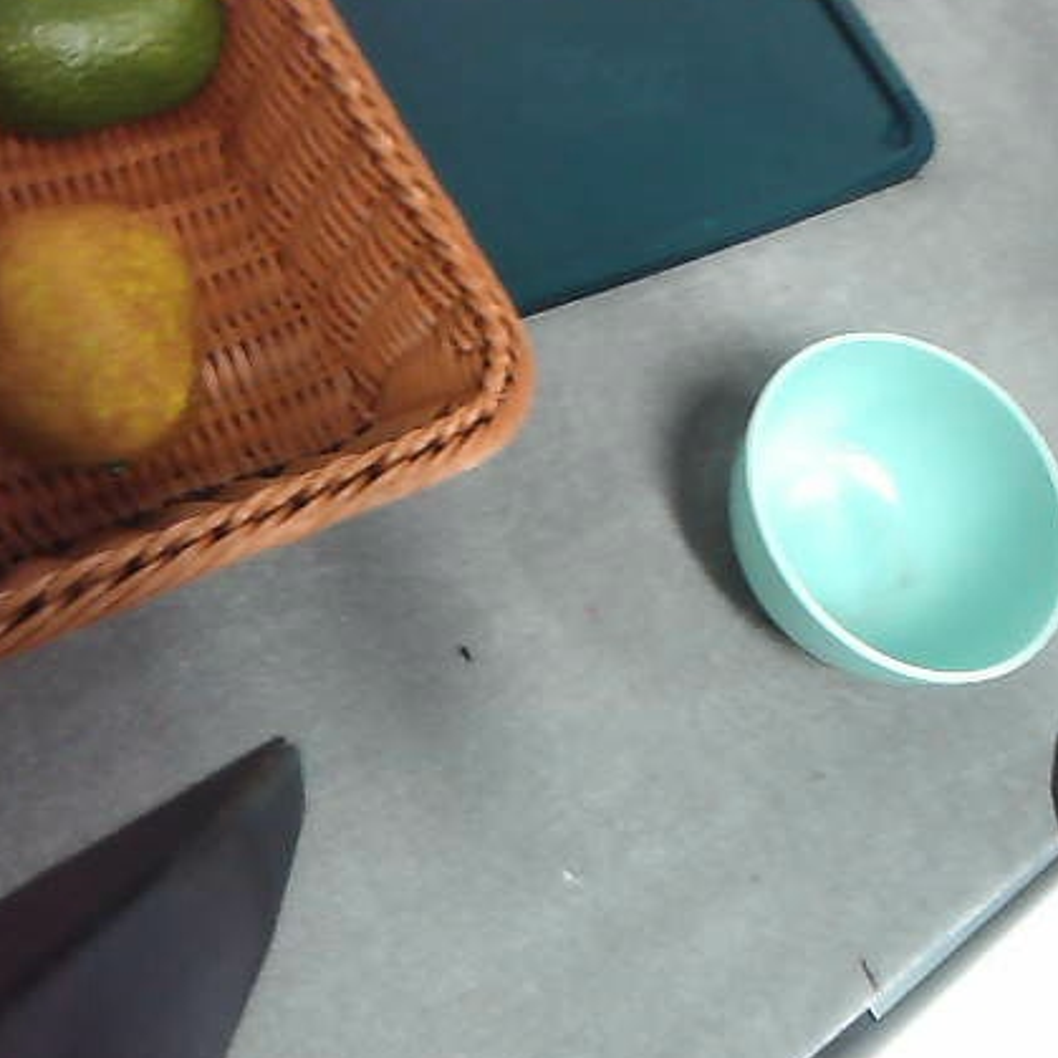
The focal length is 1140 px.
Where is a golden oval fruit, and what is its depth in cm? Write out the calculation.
Pixel: (87, 337)
Edge pixels: (79, 463), (103, 206)
Size in pixels = sqrt((103 - 79)**2 + (463 - 206)**2) = 258 px
Actual size ~ 6.7 cm
Distance = focal length * actual size / size in pixels = 1140 * 6.7 / 258 = 29.6 cm
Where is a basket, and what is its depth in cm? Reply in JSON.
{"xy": [339, 261], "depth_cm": 35.0}
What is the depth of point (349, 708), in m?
0.329
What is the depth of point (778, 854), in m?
0.361
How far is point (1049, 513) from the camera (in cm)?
39.4
